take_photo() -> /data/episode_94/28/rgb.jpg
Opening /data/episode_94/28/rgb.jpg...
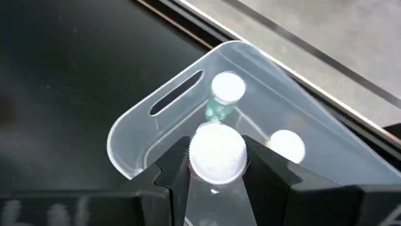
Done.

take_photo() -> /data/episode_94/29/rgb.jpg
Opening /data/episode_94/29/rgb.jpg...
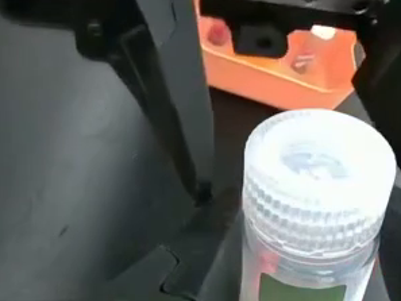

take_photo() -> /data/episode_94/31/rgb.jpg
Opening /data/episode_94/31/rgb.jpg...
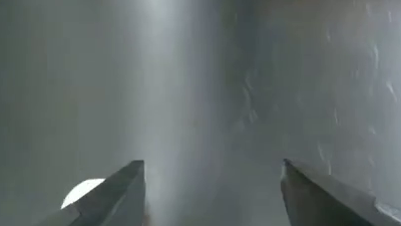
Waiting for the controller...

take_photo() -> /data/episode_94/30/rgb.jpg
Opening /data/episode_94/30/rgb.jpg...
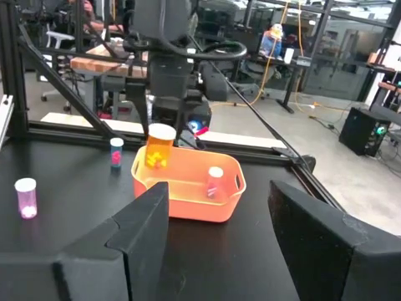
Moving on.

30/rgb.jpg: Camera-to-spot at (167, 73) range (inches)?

13.0

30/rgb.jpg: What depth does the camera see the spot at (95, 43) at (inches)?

74.9

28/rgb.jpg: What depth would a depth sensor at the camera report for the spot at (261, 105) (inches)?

8.9

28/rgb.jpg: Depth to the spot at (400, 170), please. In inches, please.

8.6

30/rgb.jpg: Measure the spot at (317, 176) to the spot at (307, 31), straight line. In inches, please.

110.4

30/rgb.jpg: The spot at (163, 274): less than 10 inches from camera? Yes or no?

No

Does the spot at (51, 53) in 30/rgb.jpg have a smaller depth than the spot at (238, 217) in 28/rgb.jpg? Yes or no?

No

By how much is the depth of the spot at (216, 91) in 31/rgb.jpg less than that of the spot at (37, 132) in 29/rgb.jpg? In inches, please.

1.8

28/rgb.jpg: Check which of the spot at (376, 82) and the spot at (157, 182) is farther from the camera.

spot at (376, 82)

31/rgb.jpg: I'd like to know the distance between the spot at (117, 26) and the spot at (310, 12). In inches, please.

7.5

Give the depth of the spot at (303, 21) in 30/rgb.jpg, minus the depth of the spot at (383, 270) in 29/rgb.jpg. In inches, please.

161.4

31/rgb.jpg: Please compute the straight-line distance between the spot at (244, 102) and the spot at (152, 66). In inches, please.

3.6

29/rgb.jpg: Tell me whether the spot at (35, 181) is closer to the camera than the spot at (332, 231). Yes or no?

No

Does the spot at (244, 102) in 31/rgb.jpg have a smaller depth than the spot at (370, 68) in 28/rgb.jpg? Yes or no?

Yes

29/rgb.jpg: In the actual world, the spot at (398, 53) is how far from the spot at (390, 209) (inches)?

2.5

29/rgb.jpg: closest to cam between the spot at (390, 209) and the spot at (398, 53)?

spot at (390, 209)

